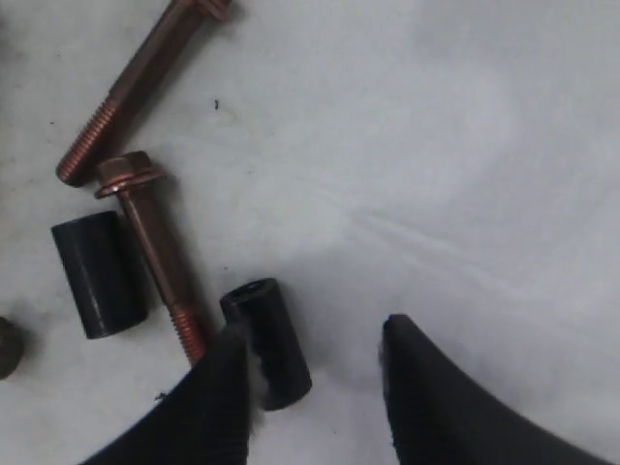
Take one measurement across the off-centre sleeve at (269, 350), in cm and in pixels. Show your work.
Actual size ≈ 3.6 cm
Endpoints: (245, 284), (290, 405)
Size in the image = √((290 − 245)² + (405 − 284)²) = 129 px
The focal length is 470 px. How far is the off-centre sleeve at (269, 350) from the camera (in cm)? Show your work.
Distance = focal length × actual size ÷ size in the image = 470 × 3.6 ÷ 129 = 13.1 cm
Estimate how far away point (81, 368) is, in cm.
14.4
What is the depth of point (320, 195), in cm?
13.8
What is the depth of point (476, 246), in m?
0.14
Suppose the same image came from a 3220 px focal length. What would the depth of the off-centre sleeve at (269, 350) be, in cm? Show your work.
Distance = focal length × actual size ÷ size in the image = 3220 × 3.6 ÷ 129 = 89.9 cm
